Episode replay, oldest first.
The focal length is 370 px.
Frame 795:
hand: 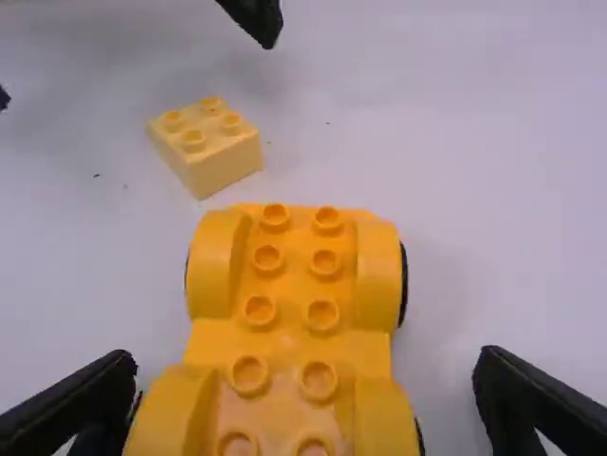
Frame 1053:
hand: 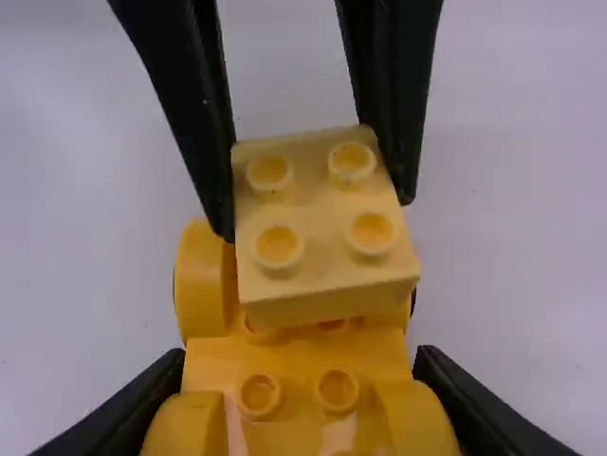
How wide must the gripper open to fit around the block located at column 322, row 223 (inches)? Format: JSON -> {"answer_in": 1.3}
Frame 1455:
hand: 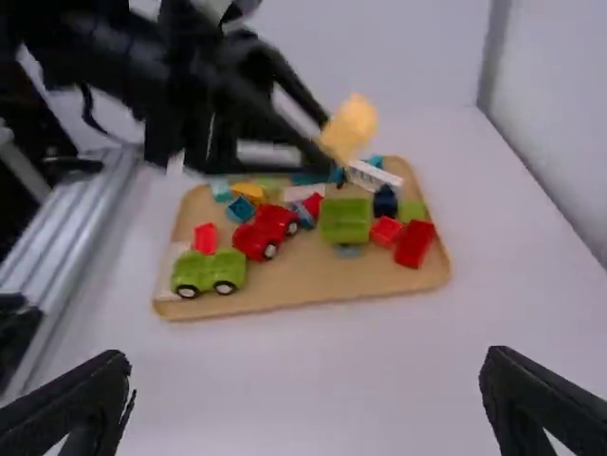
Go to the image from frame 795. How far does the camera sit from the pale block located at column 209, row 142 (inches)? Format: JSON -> {"answer_in": 5.6}
